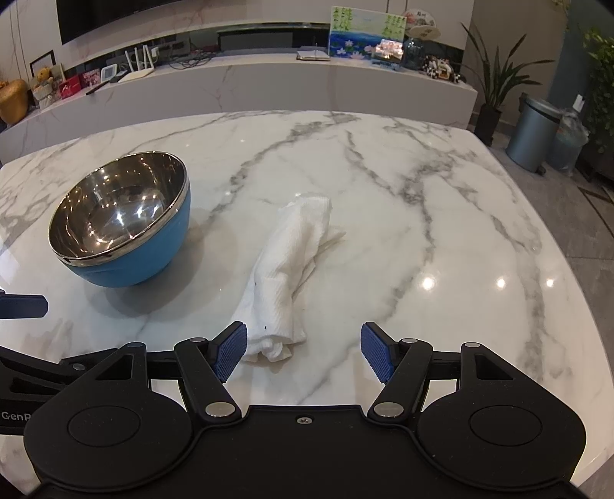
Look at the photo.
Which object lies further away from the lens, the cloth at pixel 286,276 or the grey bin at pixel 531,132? The grey bin
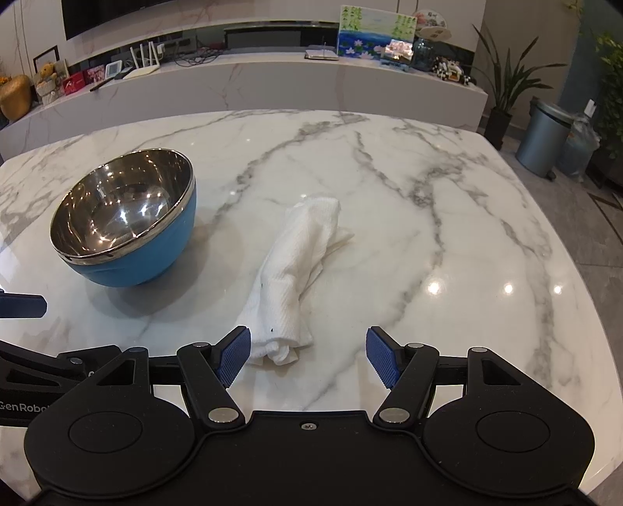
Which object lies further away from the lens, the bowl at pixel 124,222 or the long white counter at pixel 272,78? The long white counter
